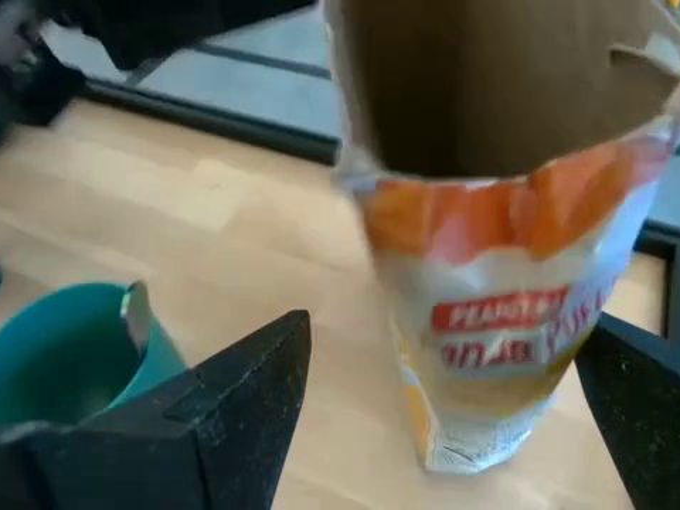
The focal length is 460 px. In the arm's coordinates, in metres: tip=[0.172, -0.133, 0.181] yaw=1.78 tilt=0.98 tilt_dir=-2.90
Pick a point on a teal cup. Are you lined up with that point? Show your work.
Teal cup: at (63, 367)
Going straight down, the gripper lands at: (433, 479)
Offset right in the picture ≈ -0.198 m
Offset up in the picture ≈ 0.044 m
Picture right, in the arm's axes = (cos(yaw), sin(yaw)) = (cos(1.78), sin(1.78)) = (-0.208, 0.978)
Picture up, in the arm's axes = (-sin(yaw), cos(yaw)) = (-0.978, -0.208)
Move = offset right × picture right + offset up × picture up = -0.198 × (-0.208, 0.978) + 0.044 × (-0.978, -0.208) = (-0.002, -0.203) m
Goal = tip + move = (0.172, -0.133) + (-0.002, -0.203) = (0.170, -0.336) m
Length of the move = √((-0.002)² + (-0.203)²) = 0.203 m
Lined up (within 0.02 m)? 0.203 ≥ 0.02, so no
